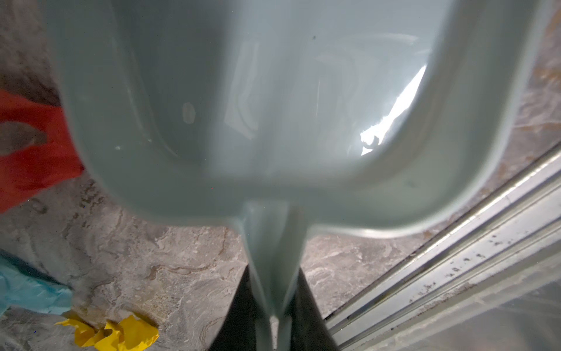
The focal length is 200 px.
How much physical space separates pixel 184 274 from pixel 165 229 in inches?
2.17

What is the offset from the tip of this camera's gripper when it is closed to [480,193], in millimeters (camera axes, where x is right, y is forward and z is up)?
(112, 13, 36)

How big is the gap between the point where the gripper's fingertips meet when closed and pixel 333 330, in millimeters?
169

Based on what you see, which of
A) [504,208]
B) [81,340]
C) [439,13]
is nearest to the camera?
[439,13]

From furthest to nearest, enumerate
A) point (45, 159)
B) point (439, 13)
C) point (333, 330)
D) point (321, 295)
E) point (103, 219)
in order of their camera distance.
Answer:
point (333, 330), point (321, 295), point (103, 219), point (45, 159), point (439, 13)

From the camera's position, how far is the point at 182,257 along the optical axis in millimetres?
156

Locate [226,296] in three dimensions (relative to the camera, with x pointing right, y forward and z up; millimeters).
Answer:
(-47, 185, -115)

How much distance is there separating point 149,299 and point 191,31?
23.5 centimetres

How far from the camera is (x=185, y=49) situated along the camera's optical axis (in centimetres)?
7.1

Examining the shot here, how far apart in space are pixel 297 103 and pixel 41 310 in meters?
0.289

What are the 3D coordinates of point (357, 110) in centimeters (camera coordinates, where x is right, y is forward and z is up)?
(3.1, 7.4, 2.0)

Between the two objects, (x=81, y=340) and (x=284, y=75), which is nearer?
(x=284, y=75)

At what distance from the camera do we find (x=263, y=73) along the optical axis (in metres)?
0.072

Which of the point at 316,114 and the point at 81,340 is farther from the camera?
the point at 81,340

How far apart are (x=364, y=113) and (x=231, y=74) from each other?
52mm

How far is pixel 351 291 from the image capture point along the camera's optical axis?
0.166 m

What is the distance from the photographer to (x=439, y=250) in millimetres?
131

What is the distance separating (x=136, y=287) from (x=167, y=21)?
21.8 cm

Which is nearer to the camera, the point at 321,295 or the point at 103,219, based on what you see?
the point at 103,219

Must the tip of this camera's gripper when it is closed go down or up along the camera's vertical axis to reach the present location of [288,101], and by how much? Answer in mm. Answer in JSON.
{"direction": "up", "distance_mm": 74}

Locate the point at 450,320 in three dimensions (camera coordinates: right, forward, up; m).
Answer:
(0.150, 0.168, -0.124)

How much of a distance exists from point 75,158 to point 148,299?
0.171 metres

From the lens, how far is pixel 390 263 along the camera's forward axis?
0.143 meters

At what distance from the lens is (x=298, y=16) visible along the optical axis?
64 mm

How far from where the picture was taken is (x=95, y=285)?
192 mm

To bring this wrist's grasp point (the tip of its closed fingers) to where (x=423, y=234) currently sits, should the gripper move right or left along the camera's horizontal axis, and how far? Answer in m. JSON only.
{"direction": "right", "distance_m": 0.095}

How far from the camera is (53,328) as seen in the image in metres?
0.265
